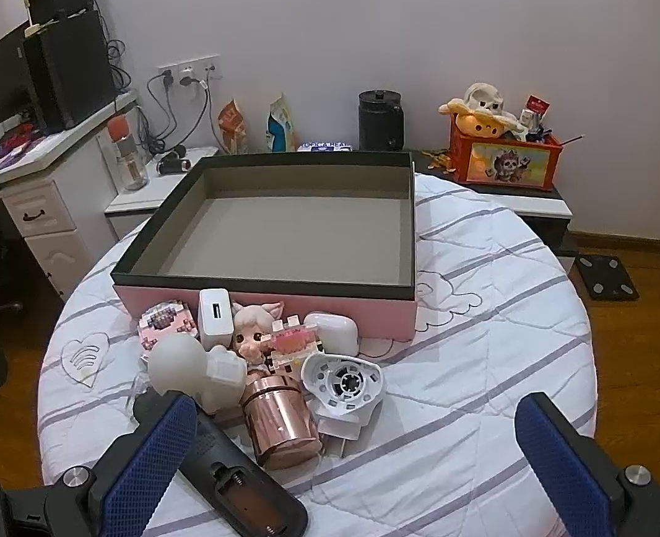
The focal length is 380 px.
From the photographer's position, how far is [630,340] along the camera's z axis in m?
1.043

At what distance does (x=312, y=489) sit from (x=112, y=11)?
5.131 ft

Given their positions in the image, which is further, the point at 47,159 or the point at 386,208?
the point at 47,159

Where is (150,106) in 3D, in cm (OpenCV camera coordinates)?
(-68.8, -62.1, 125.0)

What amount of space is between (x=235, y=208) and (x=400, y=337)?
28.6 cm

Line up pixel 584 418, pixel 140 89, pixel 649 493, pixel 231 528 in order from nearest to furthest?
pixel 649 493 < pixel 231 528 < pixel 584 418 < pixel 140 89

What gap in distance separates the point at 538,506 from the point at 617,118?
57.48 inches

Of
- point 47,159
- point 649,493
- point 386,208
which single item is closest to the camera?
point 649,493

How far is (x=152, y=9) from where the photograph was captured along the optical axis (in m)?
1.008

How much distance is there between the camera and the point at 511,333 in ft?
0.993

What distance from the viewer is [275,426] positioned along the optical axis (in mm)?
230

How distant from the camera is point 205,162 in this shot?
19.39 inches

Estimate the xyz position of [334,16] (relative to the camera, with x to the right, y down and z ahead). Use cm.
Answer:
(0.2, -79.6, 101.6)

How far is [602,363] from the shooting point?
3.266ft

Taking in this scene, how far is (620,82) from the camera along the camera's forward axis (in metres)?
0.957

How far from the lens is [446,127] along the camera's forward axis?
3.996ft

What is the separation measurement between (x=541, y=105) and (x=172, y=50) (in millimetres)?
1280

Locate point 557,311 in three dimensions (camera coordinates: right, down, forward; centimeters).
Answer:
(21.5, 3.9, 31.4)

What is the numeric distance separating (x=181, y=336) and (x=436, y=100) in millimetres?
1190

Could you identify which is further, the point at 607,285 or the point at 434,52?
the point at 607,285

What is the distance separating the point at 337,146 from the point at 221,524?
1.230 meters

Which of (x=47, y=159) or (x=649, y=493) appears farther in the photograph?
(x=47, y=159)

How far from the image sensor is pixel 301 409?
9.58 inches
